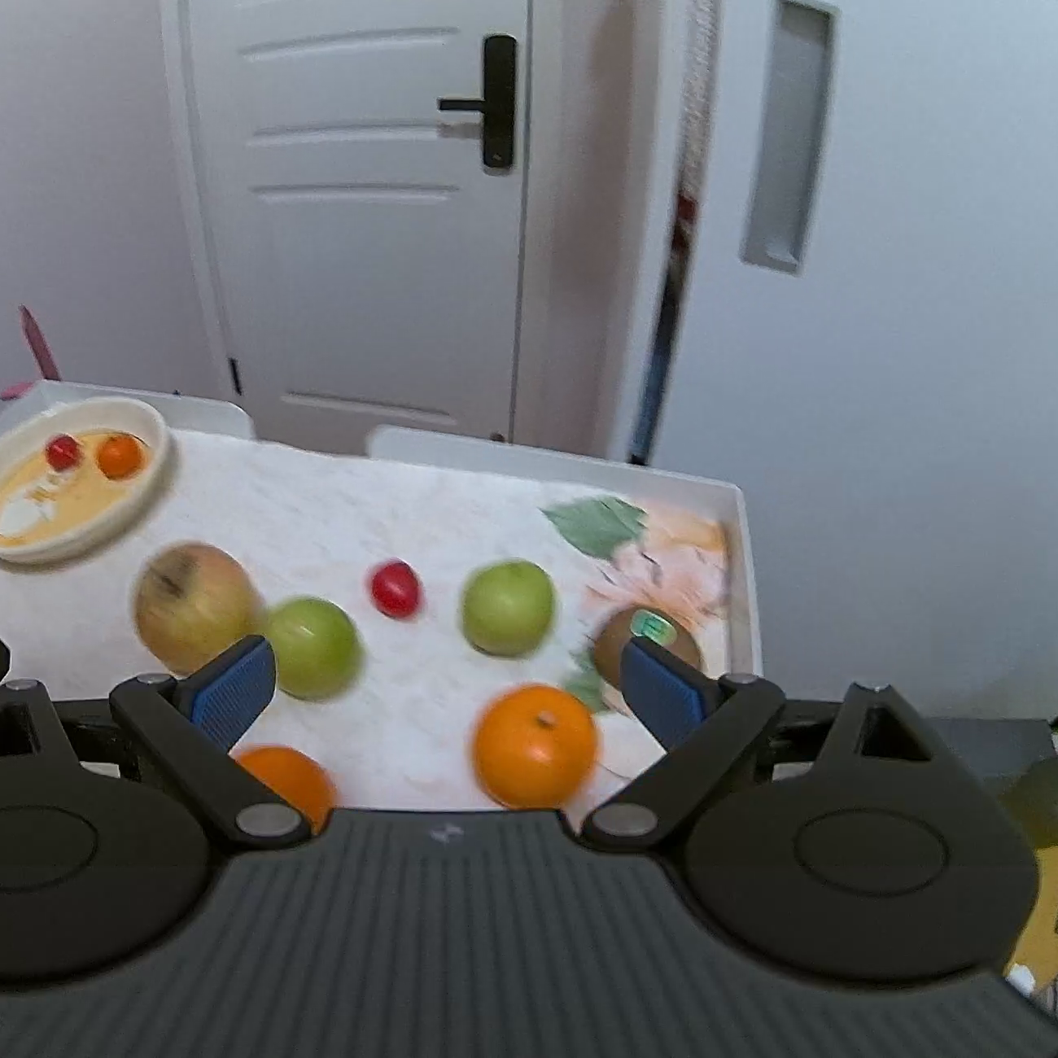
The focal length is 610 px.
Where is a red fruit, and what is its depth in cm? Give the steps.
Pixel: (397, 592)
Edges: (383, 565), (408, 616)
Apparent span = √((408 - 383)² + (616 - 565)²) = 57 px
Physical span ≈ 3.3 cm
Depth = focal length × physical span / apparent span = 610 × 3.3 / 57 = 35.3 cm
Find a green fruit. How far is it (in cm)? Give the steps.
Pixel: (510, 596)
Edges: (508, 561), (508, 656)
Apparent span = 656 - 561 = 95 px
Physical span ≈ 5.1 cm
Depth = focal length × physical span / apparent span = 610 × 5.1 / 95 = 32.7 cm
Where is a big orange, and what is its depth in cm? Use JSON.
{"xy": [533, 740], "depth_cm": 24.7}
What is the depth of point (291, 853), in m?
0.051
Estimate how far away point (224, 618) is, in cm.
29.4
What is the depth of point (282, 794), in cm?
22.9
